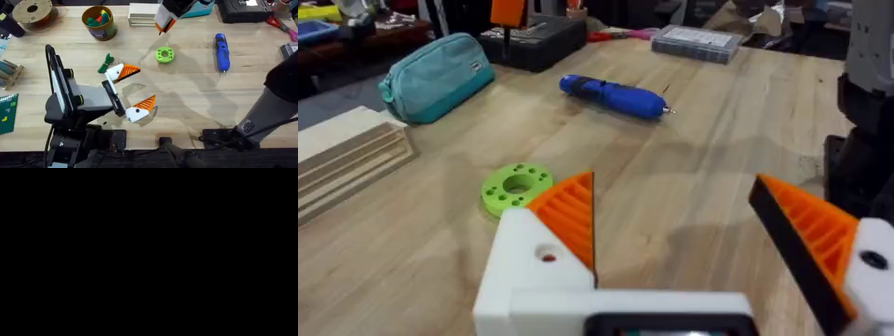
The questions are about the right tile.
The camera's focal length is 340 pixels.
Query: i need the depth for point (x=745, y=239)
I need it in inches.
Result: 14.6
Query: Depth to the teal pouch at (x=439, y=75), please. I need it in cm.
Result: 58.4
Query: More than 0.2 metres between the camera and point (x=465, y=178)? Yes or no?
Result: yes
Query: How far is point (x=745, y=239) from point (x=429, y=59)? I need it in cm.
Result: 55.4
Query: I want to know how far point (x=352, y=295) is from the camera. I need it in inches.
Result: 12.6
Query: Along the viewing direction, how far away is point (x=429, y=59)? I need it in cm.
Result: 57.4
